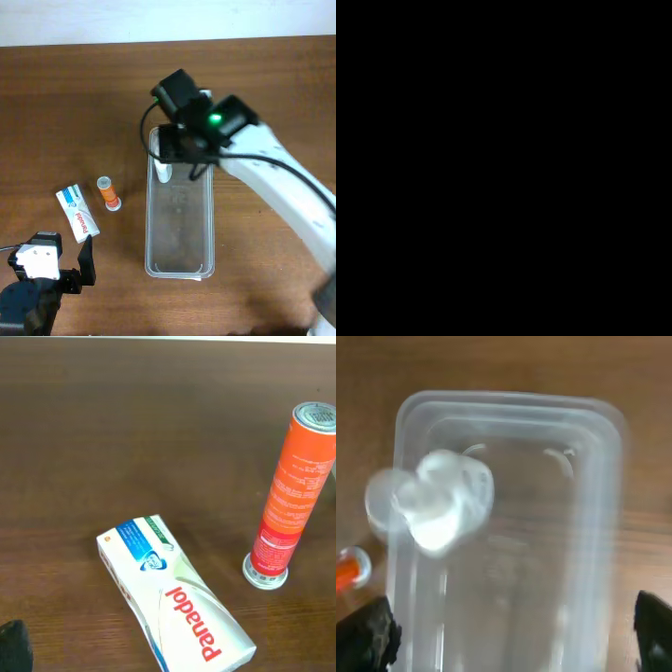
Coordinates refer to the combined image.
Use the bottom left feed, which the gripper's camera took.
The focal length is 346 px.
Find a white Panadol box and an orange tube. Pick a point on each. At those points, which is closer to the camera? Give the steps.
White Panadol box: at (173, 608), depth: about 20.7 cm
Orange tube: at (298, 494), depth: about 18.6 cm
Depths: 18.6 < 20.7
Answer: orange tube
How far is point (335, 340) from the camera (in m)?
0.601
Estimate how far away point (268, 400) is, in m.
0.449
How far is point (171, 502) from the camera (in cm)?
31.2
